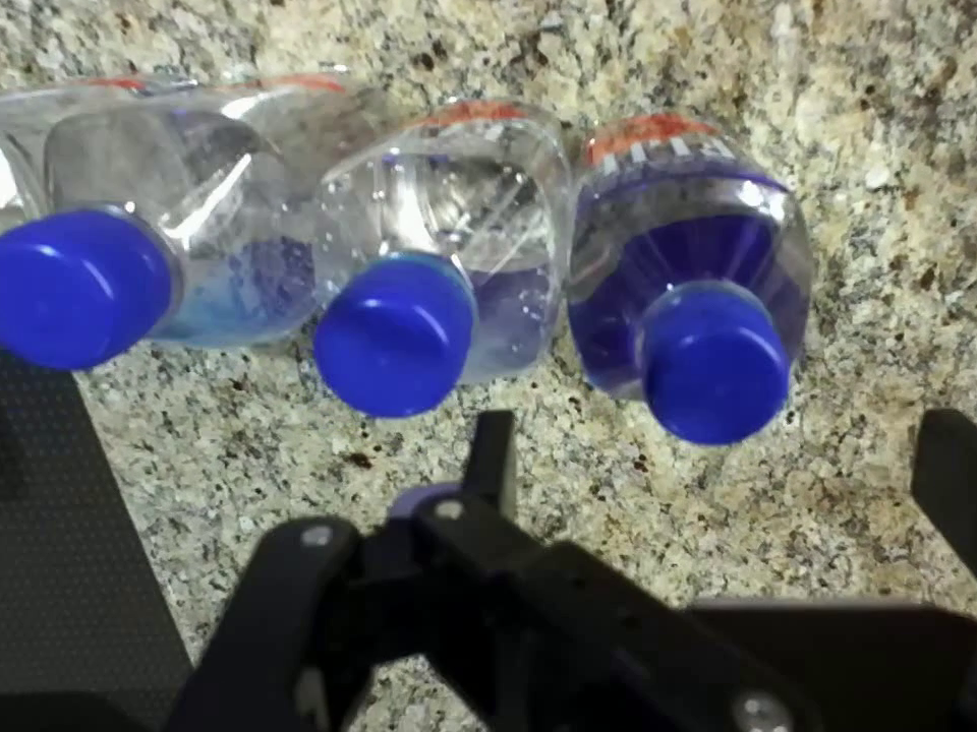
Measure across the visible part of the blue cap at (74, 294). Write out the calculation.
Physical span ≈ 3.0 cm
Edge pixels: (48, 216), (97, 364)
Span in pixels = √((97 - 48)² + (364 - 216)²) = 156 px
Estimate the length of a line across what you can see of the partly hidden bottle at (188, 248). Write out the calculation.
Physical span ≈ 6.3 cm
Edge pixels: (166, 95), (203, 346)
Span in pixels = √((203 - 166)² + (346 - 95)²) = 254 px
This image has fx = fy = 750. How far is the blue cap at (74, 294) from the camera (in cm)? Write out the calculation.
Distance = focal length × physical span / span in pixels = 750 × 3.0 / 156 = 14.4 cm
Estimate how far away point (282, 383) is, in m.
0.358
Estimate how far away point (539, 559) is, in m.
0.097
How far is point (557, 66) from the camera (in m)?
0.293
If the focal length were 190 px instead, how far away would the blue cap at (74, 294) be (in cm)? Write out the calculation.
Distance = focal length × physical span / span in pixels = 190 × 3.0 / 156 = 3.7 cm
